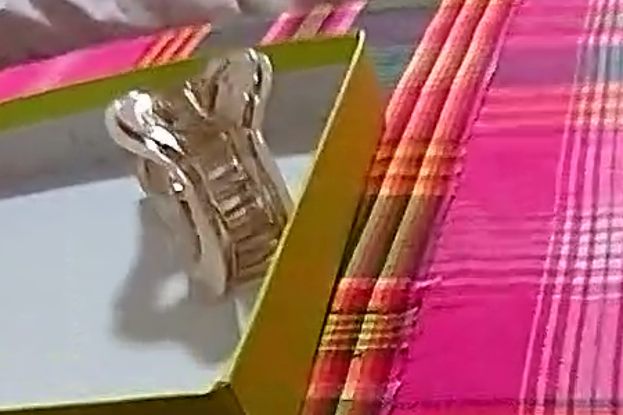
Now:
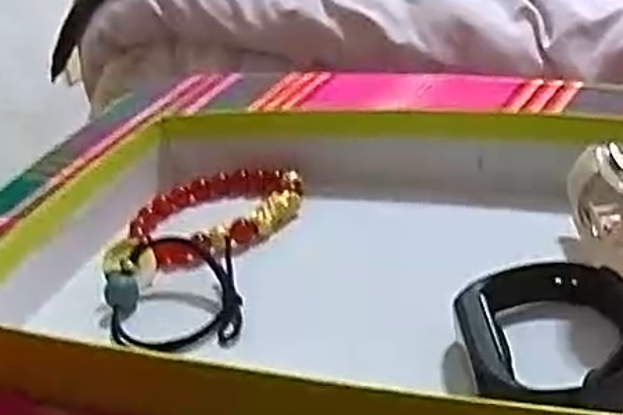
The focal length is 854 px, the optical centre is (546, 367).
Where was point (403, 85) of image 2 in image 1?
[51, 67]
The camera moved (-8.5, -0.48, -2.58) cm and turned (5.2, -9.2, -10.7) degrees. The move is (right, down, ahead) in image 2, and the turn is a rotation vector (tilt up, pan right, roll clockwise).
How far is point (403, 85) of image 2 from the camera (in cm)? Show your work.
In image 1: (51, 67)
Lens distortion: too large to triangulate
Estimated depth ≈ 42.9 cm
